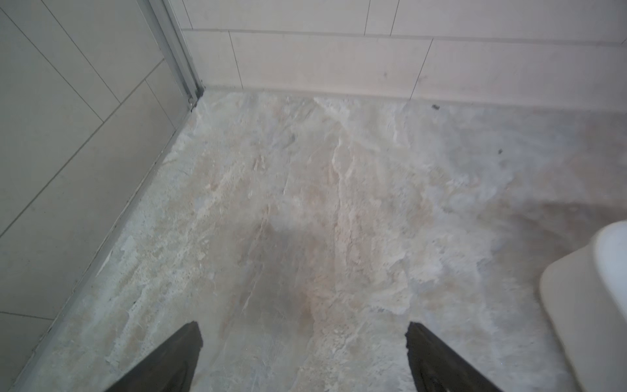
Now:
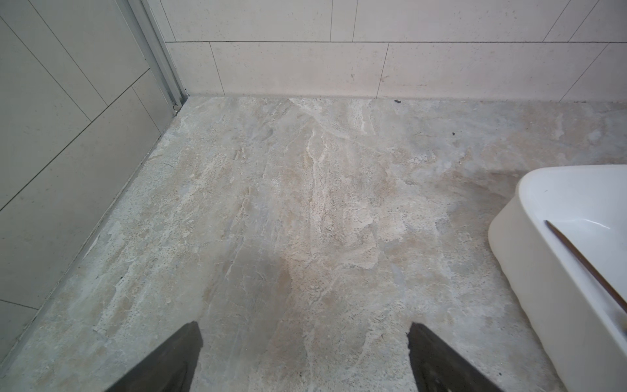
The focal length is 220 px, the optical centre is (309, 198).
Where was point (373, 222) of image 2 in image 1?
[405, 258]
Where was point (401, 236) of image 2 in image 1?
[436, 277]
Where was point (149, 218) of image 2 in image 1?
[163, 234]
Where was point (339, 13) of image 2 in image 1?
[378, 3]
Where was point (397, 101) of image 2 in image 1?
[435, 107]
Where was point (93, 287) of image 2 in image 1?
[106, 311]
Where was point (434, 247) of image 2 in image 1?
[475, 294]
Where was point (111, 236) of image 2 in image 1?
[124, 252]
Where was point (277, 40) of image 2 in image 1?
[303, 32]
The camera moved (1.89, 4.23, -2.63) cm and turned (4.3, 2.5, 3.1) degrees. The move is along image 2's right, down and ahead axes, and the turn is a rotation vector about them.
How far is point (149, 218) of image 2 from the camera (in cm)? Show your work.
Same point in image 1: (163, 234)
Lens distortion: small
Without the rotation = (163, 234) rotated by (-4.3, -2.5, -3.1) degrees = (149, 261)
Parallax in y = 261 - 218 = 43 px
Pixels from centre = 261 - 198 = 63 px
Depth = (focal length * move down - pixels from centre * move ahead) / parallax = (220 * 4.23 - 63 * (-2.63)) / 43 = (930.6 - (-165.69)) / 43 = 1096.29 / 43 = 25.5 cm
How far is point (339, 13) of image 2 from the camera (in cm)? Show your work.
Same point in image 1: (378, 3)
Lens distortion: small, but non-square pixels can throw off triangulation
Depth by eye ~ 33.0 cm
